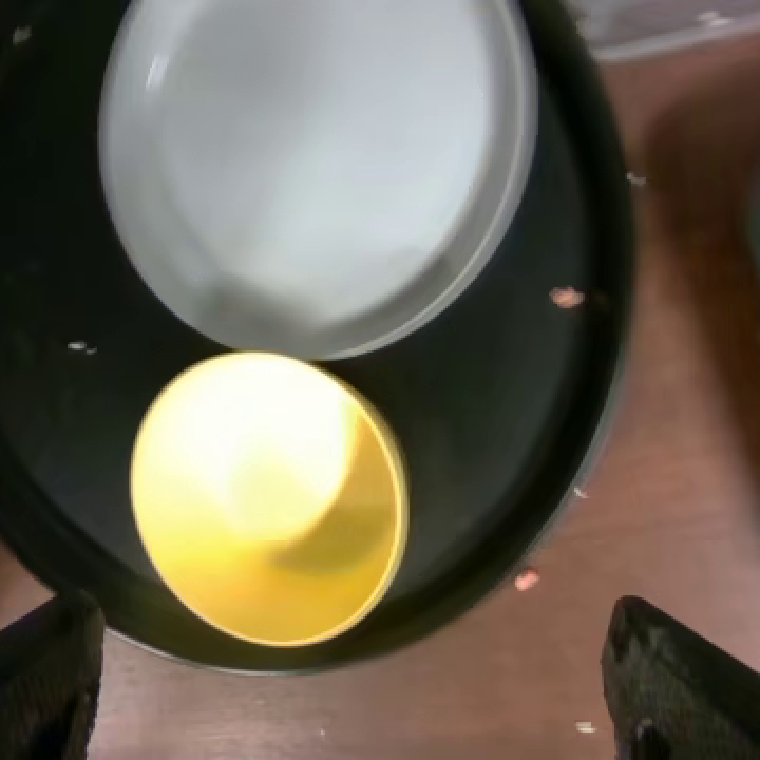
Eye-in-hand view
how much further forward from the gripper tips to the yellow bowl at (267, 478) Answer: 19.3 cm or so.
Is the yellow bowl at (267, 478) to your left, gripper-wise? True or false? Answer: True.
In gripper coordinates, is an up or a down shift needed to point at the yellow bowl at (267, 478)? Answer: Move down.
